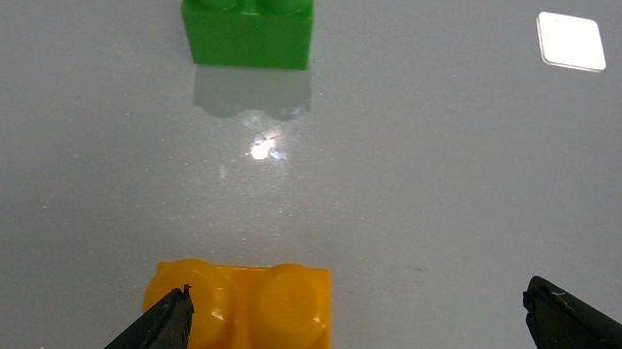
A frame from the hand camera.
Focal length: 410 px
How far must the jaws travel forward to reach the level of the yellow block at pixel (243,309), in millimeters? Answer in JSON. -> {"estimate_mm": 20}
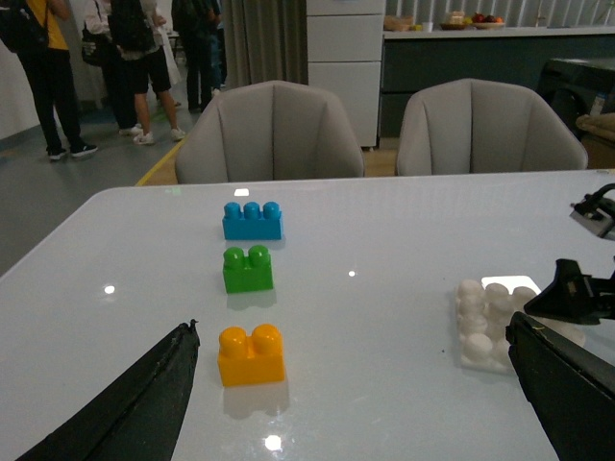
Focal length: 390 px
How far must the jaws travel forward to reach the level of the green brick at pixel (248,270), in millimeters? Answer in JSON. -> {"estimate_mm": 336}
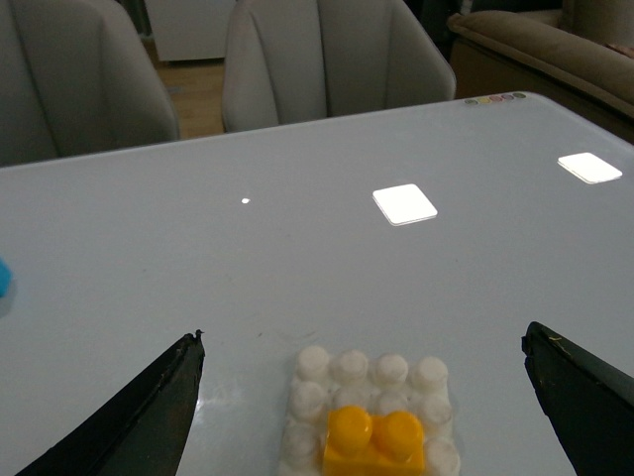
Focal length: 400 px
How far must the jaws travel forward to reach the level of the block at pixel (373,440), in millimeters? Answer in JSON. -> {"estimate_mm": 75}
